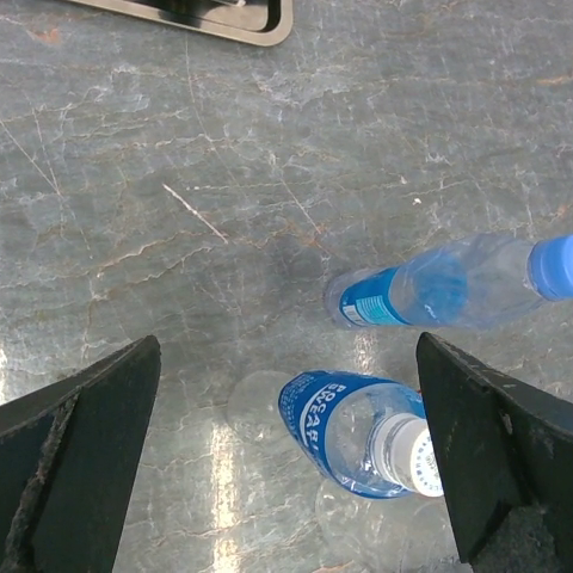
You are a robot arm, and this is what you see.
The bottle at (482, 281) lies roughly 16 cm from the fingertips.
